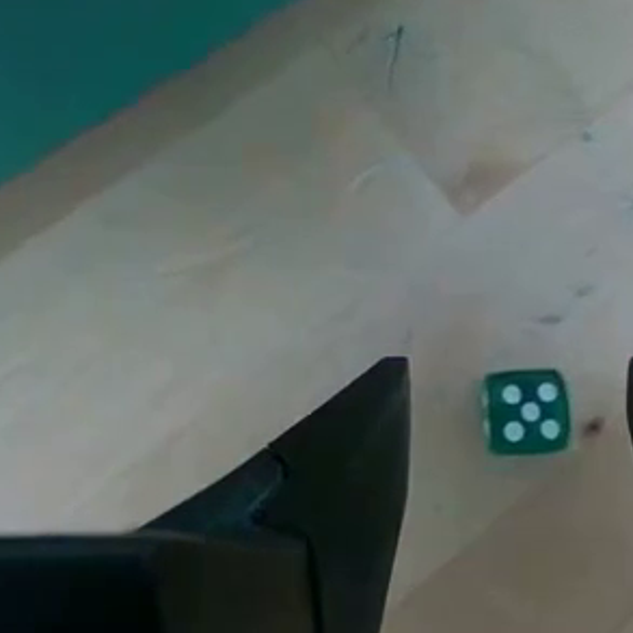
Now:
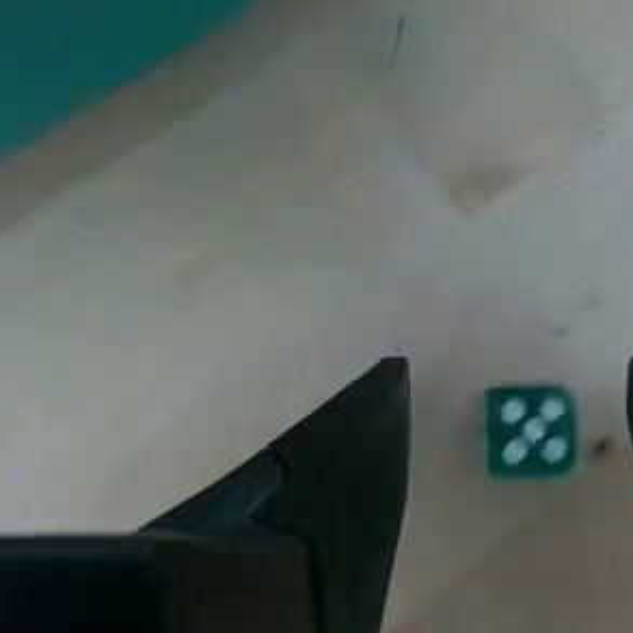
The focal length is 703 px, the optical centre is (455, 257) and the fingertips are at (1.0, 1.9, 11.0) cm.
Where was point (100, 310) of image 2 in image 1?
[117, 314]
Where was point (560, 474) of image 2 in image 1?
[555, 453]
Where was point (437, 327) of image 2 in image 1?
[437, 320]
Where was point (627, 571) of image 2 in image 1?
[617, 541]
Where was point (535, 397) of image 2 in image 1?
[531, 382]
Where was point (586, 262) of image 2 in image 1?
[576, 256]
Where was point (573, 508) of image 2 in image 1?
[567, 486]
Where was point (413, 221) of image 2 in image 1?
[412, 223]
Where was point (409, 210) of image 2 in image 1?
[408, 213]
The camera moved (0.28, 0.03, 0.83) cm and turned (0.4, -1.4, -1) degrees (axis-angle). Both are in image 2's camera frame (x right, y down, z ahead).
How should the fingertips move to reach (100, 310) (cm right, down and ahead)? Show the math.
Match in image 1: (117, 314)
Lens distortion: small
With the camera's turn undone = (117, 314) rotated by (-0.4, 1.4, 1) degrees = (137, 313)
Parallax in x = 137 - 100 = 37 px
Pixels from centre = 137 - 455 = -318 px
Depth = (focal length × move right - pixels from centre × move ahead) / parallax = (703 × 0.28 - (-318) × 0.83) / 37 = (196.84 - (-263.94)) / 37 = 460.78 / 37 = 12.5 cm
Right of the camera = (x - centre x) × depth / focal length = (100 - 455) × 12.5 / 703 = -6.3 cm
Down from the camera = (y - centre y) × depth / focal length = (310 - 257) × 12.5 / 703 = 0.9 cm
Offset = (right, down, depth) - fingertips = (-6.3, 0.9, 12.5) - (1.0, 1.9, 11.0) = (-7.3, -1.0, 1.5) cm
Would the fingertips close on that exact spot? no
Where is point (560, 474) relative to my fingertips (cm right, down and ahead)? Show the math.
Match in image 1: (555, 453)
Lens distortion: small
With the camera's turn undone = (555, 453) rotated by (-0.4, 1.4, 1) degrees = (569, 461)
Parallax in y = 461 - 474 = -13 px
Pixels from centre = 461 - 257 = 204 px
Depth = (focal length × move down - pixels from centre × move ahead) / parallax = (703 × 0.03 - 204 × 0.83) / (-13) = (21.09 - 169.32) / (-13) = -148.23 / (-13) = 11.4 cm
Right of the camera = (x - centre x) × depth / focal length = (560 - 455) × 11.4 / 703 = 1.7 cm
Down from the camera = (y - centre y) × depth / focal length = (474 - 257) × 11.4 / 703 = 3.5 cm
Offset = (right, down, depth) - fingertips = (1.7, 3.5, 11.4) - (1.0, 1.9, 11.0) = (0.7, 1.6, 0.4) cm
Would the fingertips close on that exact spot? maybe
